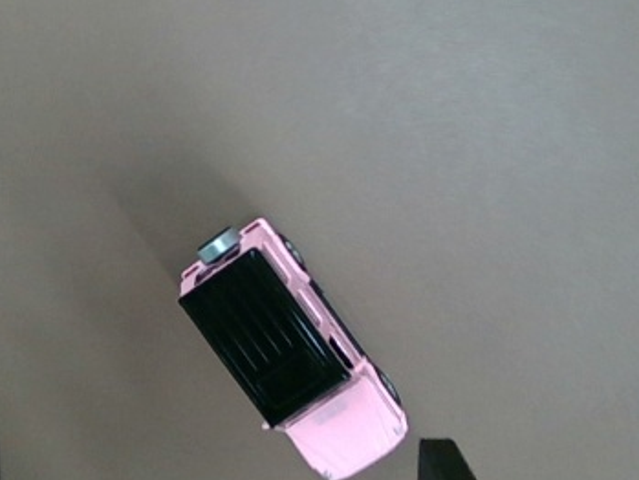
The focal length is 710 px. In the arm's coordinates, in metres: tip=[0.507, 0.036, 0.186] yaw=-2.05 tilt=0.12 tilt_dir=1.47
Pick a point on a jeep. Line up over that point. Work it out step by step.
Jeep: at (290, 350)
Going straight down, the gripper lands at: (265, 288)
Error right in the picture ≈ 0.010 m
Error up in the picture ≈ -0.028 m
Picture right, in the arm's axes = (cos(yaw), sin(yaw)) = (cos(-2.05), sin(-2.05)) = (-0.461, -0.887)
Picture up, in the arm's axes = (-sin(yaw), cos(yaw)) = (0.887, -0.461)
Move = error right · picture right + error up · picture up = 0.010 · (-0.461, -0.887) + (-0.028) · (0.887, -0.461) = (-0.029, 0.004) m
Target = tip + move = (0.507, 0.036) + (-0.029, 0.004) = (0.478, 0.040) m
Length of the move = √((-0.029)² + 0.004²) = 0.029 m
Already lined up (within 0.02 m)? 0.029 ≥ 0.02, so no
